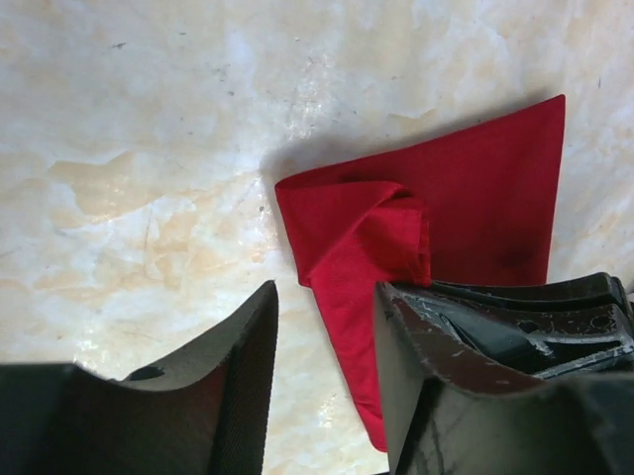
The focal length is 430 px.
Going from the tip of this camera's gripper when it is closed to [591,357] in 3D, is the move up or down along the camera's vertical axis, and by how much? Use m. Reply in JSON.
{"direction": "down", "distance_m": 0.040}

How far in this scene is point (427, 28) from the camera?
198mm

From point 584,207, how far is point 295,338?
23.2 centimetres

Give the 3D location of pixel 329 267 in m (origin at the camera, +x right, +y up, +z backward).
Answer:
(0.007, -0.016, -0.234)

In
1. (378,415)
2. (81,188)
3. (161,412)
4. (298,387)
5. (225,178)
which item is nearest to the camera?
(161,412)

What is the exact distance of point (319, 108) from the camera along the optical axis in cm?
19.8

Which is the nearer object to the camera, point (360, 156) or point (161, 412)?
point (161, 412)

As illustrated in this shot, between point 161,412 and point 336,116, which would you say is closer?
point 161,412

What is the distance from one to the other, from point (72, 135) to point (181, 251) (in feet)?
0.228

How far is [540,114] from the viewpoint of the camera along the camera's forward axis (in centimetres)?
24.0

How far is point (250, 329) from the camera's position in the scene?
0.328 ft

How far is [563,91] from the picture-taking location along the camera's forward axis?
24.7cm

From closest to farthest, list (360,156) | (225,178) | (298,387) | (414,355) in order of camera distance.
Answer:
(414,355)
(225,178)
(360,156)
(298,387)

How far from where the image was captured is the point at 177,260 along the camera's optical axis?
8.29 inches

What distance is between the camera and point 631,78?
0.860ft

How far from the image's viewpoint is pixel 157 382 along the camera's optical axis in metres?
0.065

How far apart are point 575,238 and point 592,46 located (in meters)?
0.145

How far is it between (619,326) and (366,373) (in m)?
0.154

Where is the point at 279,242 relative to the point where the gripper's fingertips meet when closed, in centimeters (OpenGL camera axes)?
(-2.3, 1.6, -7.8)

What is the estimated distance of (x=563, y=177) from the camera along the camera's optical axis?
0.932 ft

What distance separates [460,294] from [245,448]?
0.187 meters

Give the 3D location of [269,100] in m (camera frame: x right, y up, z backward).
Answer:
(-0.021, 0.060, -0.188)

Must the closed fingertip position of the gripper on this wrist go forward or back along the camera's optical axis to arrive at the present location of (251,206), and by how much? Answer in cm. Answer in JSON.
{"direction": "forward", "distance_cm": 6.1}

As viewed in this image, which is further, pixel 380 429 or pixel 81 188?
pixel 380 429

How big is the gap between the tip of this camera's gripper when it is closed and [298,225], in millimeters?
62

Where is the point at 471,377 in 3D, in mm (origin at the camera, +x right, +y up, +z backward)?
(26, -23, -70)

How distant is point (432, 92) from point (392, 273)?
0.101 meters
